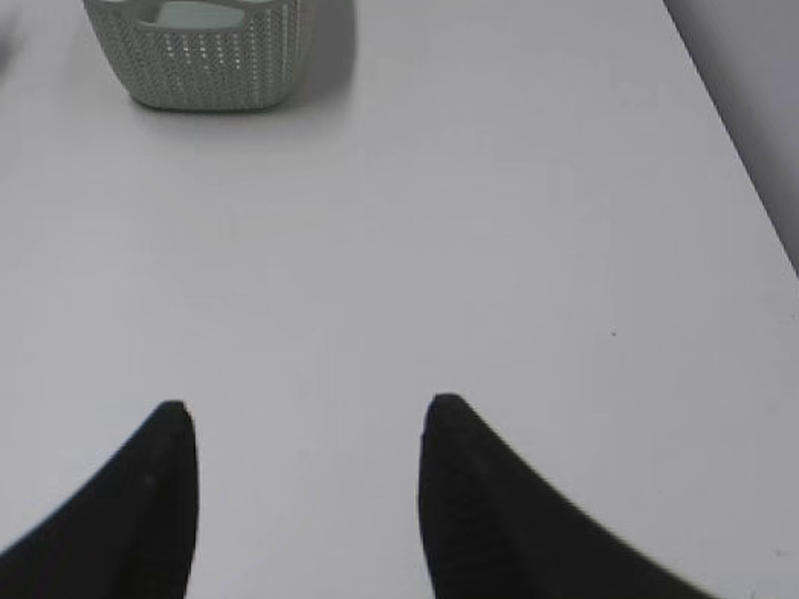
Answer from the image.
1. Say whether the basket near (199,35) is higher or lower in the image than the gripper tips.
higher
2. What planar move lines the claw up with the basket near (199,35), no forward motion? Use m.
left 0.061, up 0.030
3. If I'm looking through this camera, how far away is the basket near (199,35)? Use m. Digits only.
0.456
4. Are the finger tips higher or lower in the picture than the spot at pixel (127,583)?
higher
